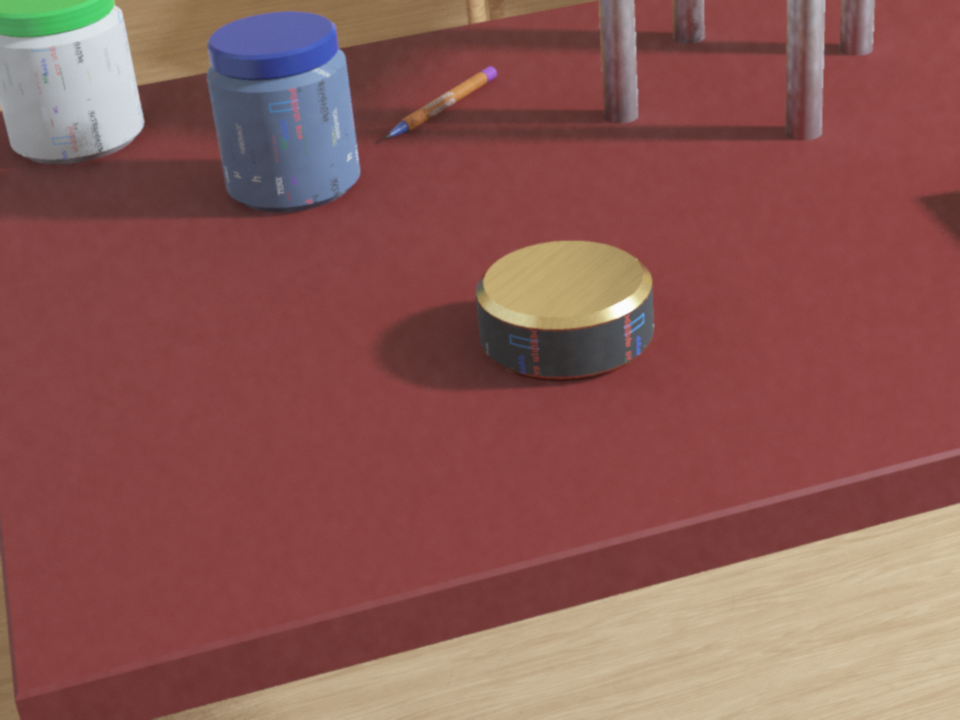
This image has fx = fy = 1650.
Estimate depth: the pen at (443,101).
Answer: Approximately 107.3 centimetres
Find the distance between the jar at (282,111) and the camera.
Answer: Approximately 92.7 centimetres
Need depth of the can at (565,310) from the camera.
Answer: Approximately 76.7 centimetres
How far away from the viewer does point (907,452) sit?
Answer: Approximately 70.8 centimetres
